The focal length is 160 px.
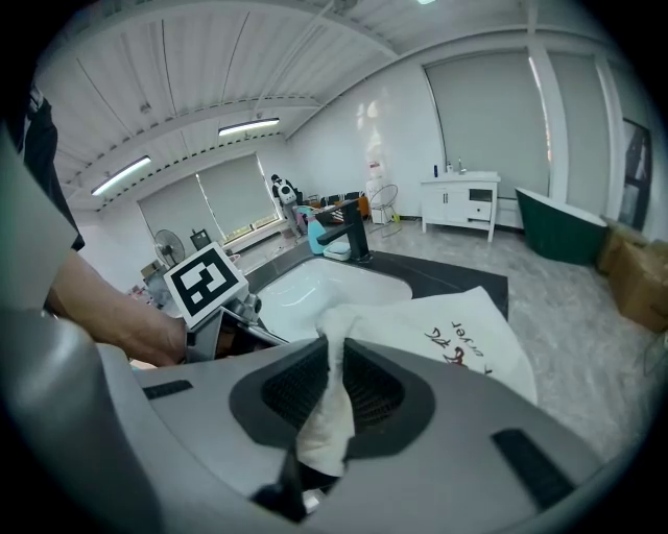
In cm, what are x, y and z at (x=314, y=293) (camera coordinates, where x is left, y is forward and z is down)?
(6.7, 47.8, 9.1)

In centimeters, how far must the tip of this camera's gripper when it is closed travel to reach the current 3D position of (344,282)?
35.8

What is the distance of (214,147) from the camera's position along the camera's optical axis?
9.254 ft

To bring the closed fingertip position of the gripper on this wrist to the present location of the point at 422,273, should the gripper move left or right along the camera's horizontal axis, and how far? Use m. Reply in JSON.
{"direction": "right", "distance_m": 0.215}

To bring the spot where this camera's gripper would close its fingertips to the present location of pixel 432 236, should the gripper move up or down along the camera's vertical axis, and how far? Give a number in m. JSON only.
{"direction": "up", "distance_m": 0.443}

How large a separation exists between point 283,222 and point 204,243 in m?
2.329

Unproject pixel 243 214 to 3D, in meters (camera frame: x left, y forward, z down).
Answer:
(2.622, 3.981, -1.405)

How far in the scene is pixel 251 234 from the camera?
4099 millimetres

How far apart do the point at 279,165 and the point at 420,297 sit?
5.215 meters

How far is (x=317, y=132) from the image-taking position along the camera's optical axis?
10.179ft

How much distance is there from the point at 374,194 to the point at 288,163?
3.210m

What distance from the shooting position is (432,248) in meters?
1.751

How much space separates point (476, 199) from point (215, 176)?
17.603 ft

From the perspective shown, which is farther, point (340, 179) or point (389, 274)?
point (340, 179)

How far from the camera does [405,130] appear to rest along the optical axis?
191.0cm

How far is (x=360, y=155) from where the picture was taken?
8.950 feet

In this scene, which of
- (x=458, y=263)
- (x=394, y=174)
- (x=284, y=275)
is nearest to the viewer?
(x=284, y=275)

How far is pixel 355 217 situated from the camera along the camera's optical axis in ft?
1.424

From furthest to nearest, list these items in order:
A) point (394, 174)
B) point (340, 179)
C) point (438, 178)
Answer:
point (340, 179) > point (394, 174) > point (438, 178)

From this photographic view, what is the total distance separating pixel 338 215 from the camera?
3145 mm

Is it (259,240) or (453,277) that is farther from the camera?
(259,240)

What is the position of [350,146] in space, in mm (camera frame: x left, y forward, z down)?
(-275, 2759, -2381)

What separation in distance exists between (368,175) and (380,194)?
23.60 inches

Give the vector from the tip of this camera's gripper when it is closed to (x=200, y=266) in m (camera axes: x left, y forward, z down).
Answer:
(0.118, 0.013, -0.051)

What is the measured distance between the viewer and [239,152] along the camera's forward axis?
334.1 centimetres

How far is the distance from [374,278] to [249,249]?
172.84 inches
